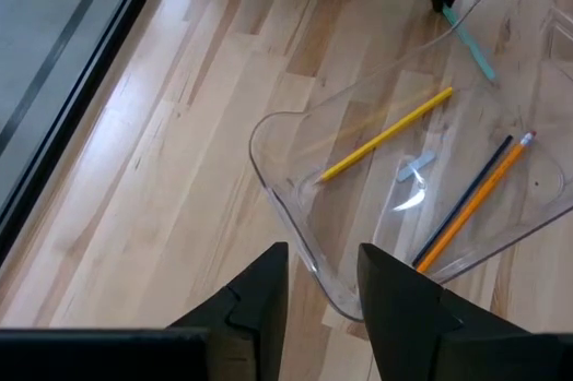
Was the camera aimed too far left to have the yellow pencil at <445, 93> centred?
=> yes
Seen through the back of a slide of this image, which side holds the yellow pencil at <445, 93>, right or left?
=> left
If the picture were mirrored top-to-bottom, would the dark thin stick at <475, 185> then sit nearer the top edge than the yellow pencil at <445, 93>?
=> yes
